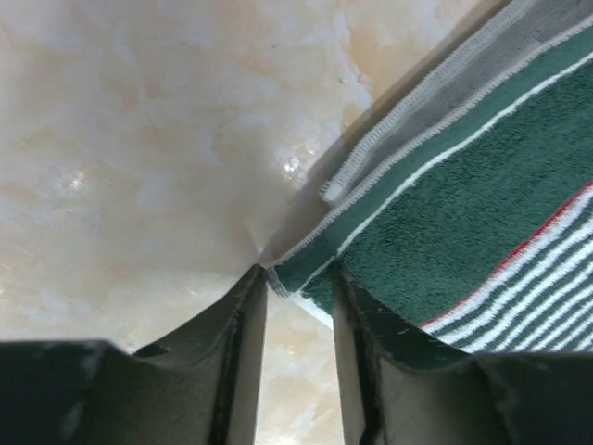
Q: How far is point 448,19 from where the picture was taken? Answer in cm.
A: around 12.8 cm
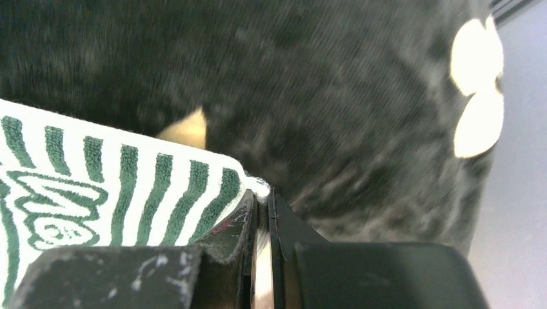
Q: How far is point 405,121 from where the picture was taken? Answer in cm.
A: around 16.6 cm
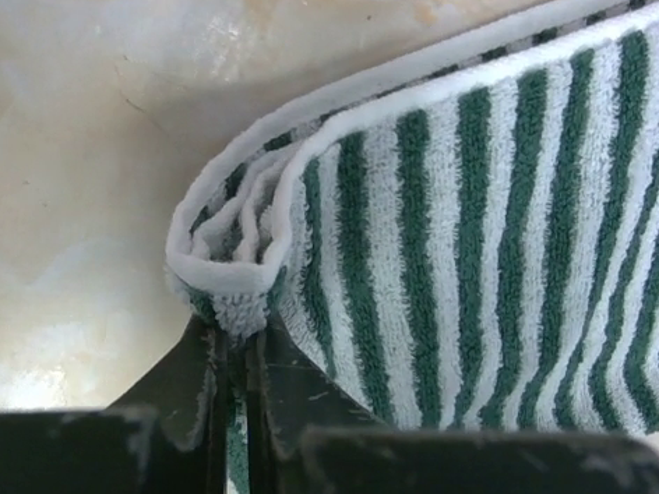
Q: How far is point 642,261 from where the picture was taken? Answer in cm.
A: around 22.9 cm
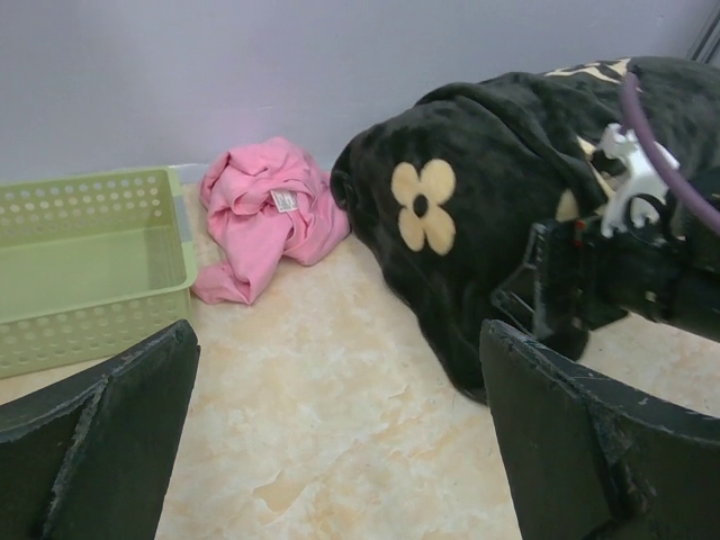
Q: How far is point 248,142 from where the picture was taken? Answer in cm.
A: around 72.0 cm
